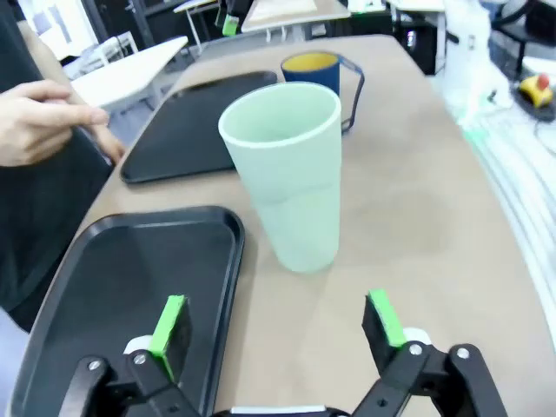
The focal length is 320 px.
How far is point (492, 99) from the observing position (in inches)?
24.33

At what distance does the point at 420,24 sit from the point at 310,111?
99.34 inches

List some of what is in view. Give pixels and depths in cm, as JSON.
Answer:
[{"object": "green tumbler", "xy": [291, 191], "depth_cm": 21.5}]

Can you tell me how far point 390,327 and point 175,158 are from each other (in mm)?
458

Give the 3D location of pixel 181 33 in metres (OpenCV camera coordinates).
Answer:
(-1.438, -2.685, 4.014)

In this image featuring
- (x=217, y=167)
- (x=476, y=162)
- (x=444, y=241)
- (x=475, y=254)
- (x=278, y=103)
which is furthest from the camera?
(x=217, y=167)

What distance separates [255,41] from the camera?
3.635m

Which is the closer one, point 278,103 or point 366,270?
point 278,103

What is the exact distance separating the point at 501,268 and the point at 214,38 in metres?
4.646

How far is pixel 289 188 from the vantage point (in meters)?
0.211

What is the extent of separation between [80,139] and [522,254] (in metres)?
0.726

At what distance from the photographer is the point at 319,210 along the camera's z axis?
9.41 inches

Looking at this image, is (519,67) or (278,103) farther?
(519,67)

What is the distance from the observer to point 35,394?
236mm

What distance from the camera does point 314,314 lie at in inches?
10.64

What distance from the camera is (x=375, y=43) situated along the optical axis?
706mm

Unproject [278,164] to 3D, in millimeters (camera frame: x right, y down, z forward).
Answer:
(1, -30, 195)

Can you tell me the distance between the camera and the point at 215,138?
1.657 feet
